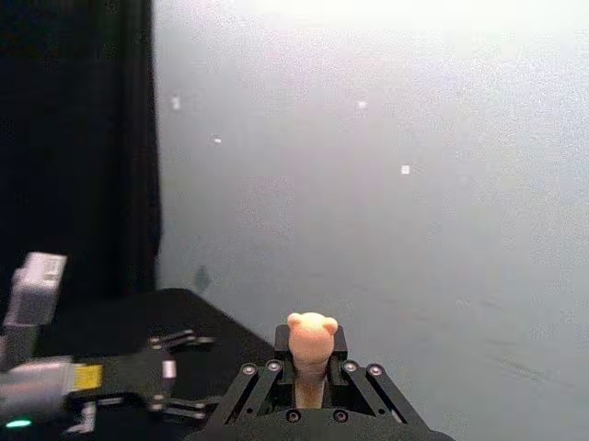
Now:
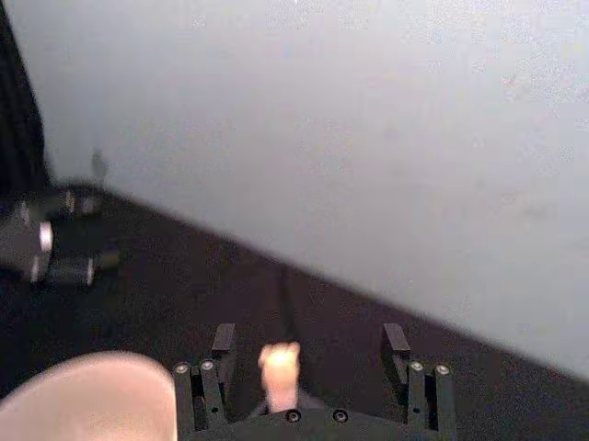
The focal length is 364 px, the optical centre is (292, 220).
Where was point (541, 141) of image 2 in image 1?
out of view
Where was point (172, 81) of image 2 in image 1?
[281, 222]
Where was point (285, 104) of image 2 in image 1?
[384, 259]
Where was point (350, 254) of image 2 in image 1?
[442, 419]
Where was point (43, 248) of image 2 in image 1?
[166, 380]
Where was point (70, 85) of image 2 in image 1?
[193, 210]
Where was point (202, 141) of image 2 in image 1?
[300, 276]
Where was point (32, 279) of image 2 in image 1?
[155, 407]
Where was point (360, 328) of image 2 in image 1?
out of view
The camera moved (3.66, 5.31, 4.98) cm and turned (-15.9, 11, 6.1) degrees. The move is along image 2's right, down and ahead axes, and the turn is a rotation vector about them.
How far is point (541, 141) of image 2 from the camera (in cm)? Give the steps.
In image 1: out of view, so can't triangulate
Estimated depth ≈ 33.3 cm
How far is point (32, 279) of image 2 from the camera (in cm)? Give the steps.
In image 1: (155, 407)
Lens distortion: small
With the camera's turn undone = (155, 407) rotated by (15.9, -11, -6.1) degrees = (103, 319)
Shift in x = 103 - 32 = 71 px
Pixels from centre = 103 - 292 = -189 px
Depth = (focal length * move right - pixels from centre * move ahead) / shift = (364 * 3.66 - (-189) * 4.98) / 71 = (1332.24 - (-941.22)) / 71 = 2273.46 / 71 = 32.0 cm
